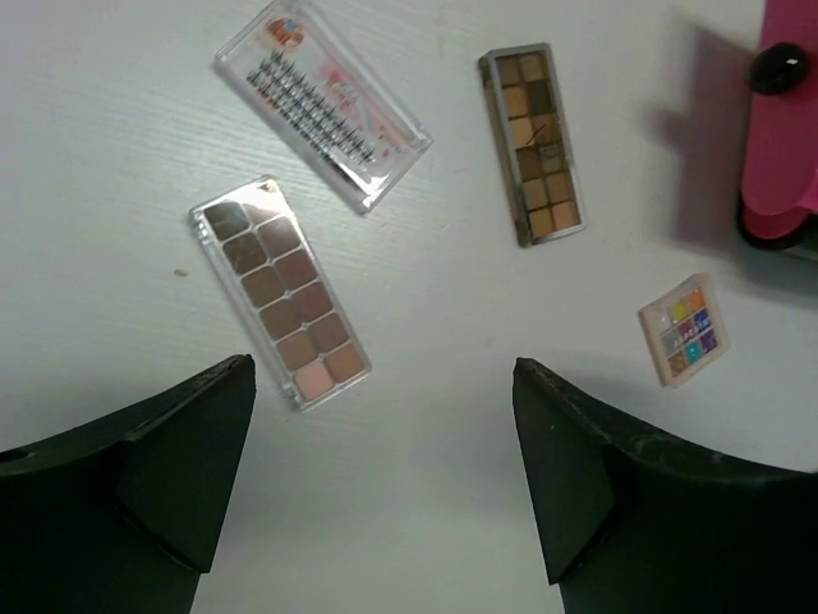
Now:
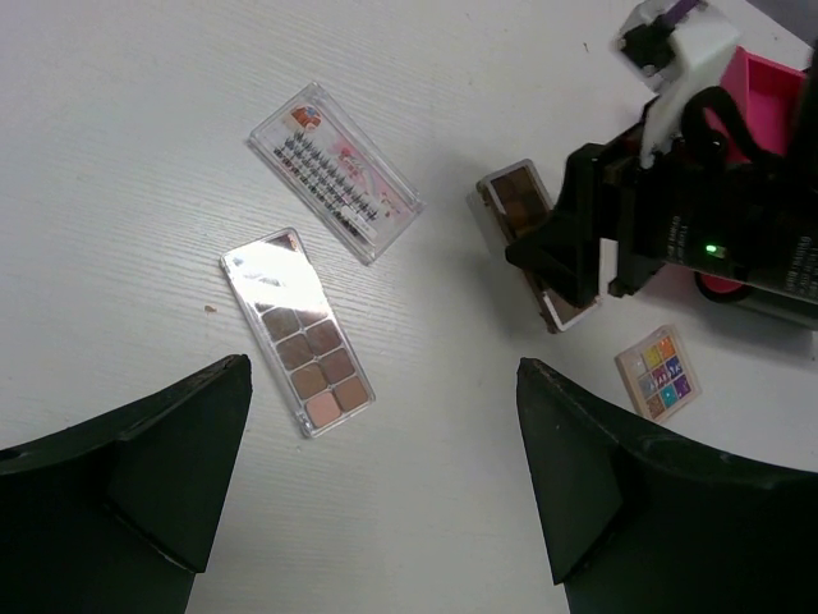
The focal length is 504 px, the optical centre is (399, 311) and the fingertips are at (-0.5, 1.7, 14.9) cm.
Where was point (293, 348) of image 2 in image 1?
[278, 315]
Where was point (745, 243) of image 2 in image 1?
out of view
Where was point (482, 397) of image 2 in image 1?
[490, 360]
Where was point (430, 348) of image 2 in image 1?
[433, 309]
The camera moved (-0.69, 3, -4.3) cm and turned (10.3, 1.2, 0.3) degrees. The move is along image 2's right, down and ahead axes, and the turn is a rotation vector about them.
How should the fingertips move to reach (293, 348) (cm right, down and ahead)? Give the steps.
Match in image 1: (278, 315)
Lens distortion: small
Corrected for the turn = (278, 315) rotated by (-10.3, -1.2, -0.3) degrees = (265, 408)
Parallax in y = 408 − 348 = 60 px
Pixels from centre = 408 − 311 = 97 px
Depth = (focal length × move down − pixels from centre × move ahead) ÷ parallax = (504 × 3 − 97 × (-4.3)) ÷ 60 = (1512 − (-417.1)) ÷ 60 = 1929.1 ÷ 60 = 32.2 cm
Right of the camera = (x − centre x) × depth ÷ focal length = (293 − 399) × 32.2 ÷ 504 = -6.8 cm
Down from the camera = (y − centre y) × depth ÷ focal length = (348 − 311) × 32.2 ÷ 504 = 2.4 cm
Offset = (right, down, depth) − fingertips = (-6.8, 2.4, 32.2) − (-0.5, 1.7, 14.9) = (-6.3, 0.7, 17.3) cm
Between the fingers? no
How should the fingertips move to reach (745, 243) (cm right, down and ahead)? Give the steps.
Match in image 1: out of view, so can't triangulate
Depth by eye ≈ 24.2 cm
Right of the camera ≈ 16.9 cm
Down from the camera ≈ -3.3 cm
Offset = (right, down, depth) − fingertips = (16.9, -3.3, 24.2) − (-0.5, 1.7, 14.9) = (17.4, -5.0, 9.3) cm
Between the fingers? no
